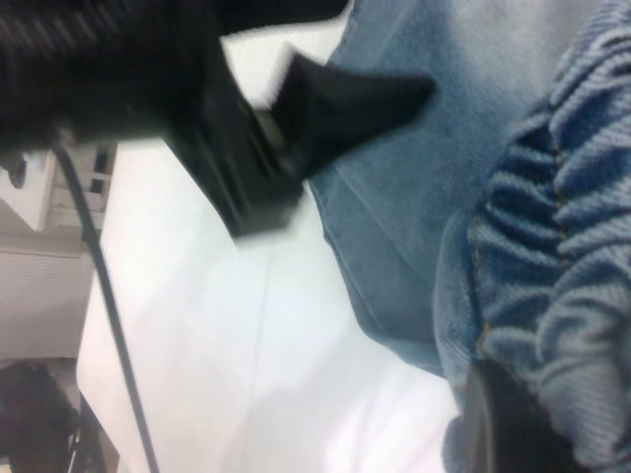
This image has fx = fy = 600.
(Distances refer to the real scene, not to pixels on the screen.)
Operator: What's the length of the vector from the point at (314, 355) to the point at (487, 391)? No need to be exact. Don't use digits.
Robot: thirty-four centimetres
Operator: At what distance from the camera does the point at (222, 261) appear? No need to be exact. Don't use digits.
Robot: fifty-six centimetres
Operator: Checking: how far is the point at (251, 395) from my camera right now? No need to be exact. Don't use digits.
Robot: fifty centimetres
Operator: Identify the one closer to the camera: the point at (487, 391) or the point at (314, 355).
Robot: the point at (487, 391)
Operator: Work out how far the point at (540, 456) is from the camera's viewpoint. No need to be exact. Don't use digits.
Robot: nine centimetres
Operator: Check whether the distance from the camera to the point at (32, 439) exceeds 100 centimetres. Return a boolean.
Robot: true
Operator: What's the range from the camera to the point at (358, 286)? No need to be exact. Don't use digits.
Robot: thirty-nine centimetres
Operator: how far the point at (251, 395) from the point at (222, 261)
No need to be exact. Don't use digits.
Robot: thirteen centimetres
